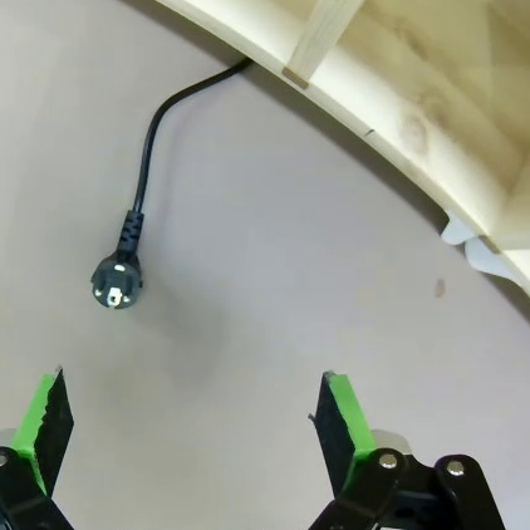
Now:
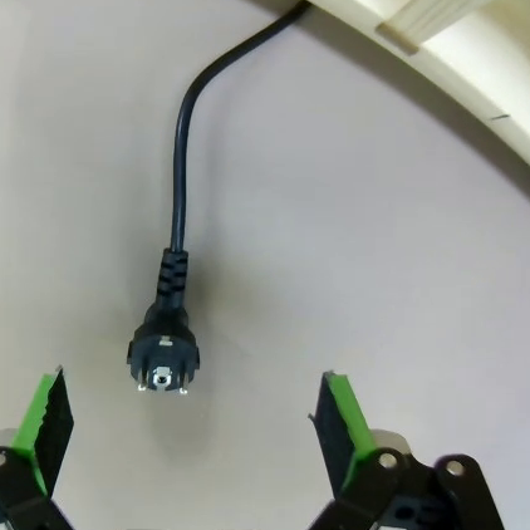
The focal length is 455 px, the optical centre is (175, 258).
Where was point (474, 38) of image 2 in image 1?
[350, 77]
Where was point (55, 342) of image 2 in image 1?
[39, 274]
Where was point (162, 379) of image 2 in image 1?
[113, 299]
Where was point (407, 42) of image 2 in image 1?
[301, 79]
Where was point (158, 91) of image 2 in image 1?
[140, 108]
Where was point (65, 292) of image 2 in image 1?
[54, 237]
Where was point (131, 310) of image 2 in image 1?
[98, 256]
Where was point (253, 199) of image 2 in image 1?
[194, 186]
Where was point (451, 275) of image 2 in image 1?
[345, 261]
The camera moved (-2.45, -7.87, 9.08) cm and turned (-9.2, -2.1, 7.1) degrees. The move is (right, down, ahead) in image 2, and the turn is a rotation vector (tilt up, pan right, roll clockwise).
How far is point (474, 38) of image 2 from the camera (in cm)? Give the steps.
Match in image 1: (350, 77)
Lens distortion: too large to triangulate
Estimated depth ≈ 15.5 cm
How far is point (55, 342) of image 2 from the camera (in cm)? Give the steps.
Match in image 1: (39, 274)
Lens distortion: small
Without the rotation = (39, 274) rotated by (9.2, 2.1, -7.1) degrees = (55, 217)
Disparity in y = 217 - 342 = -125 px
Pixels from centre = 217 - 258 = -41 px
Depth = (focal length * move down - pixels from centre * move ahead) / disparity = (455 * (-7.87) - (-41) * 9.08) / (-125) = (-3580.85 - (-372.28)) / (-125) = -3208.57 / (-125) = 25.7 cm
